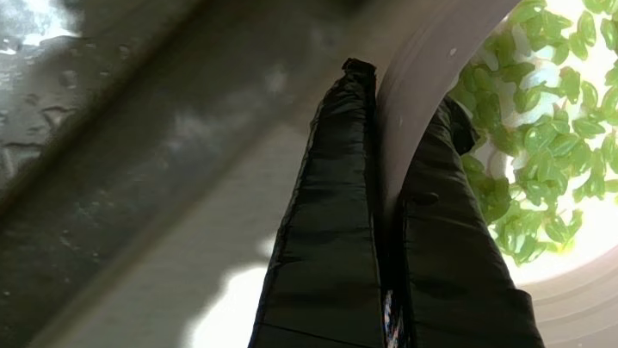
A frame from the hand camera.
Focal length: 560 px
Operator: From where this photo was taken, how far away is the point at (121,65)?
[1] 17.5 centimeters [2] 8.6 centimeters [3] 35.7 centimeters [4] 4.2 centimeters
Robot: [3]
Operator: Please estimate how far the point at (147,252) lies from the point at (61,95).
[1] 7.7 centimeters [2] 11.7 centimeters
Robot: [2]
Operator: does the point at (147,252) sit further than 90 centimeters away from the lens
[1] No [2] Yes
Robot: [1]
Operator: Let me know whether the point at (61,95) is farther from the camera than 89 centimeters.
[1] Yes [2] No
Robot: [2]
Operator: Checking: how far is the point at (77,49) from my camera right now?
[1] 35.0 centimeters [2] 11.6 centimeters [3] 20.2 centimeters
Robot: [1]
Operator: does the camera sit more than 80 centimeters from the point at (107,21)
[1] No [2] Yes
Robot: [1]
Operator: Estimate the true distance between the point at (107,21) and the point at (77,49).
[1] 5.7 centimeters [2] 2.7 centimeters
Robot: [2]
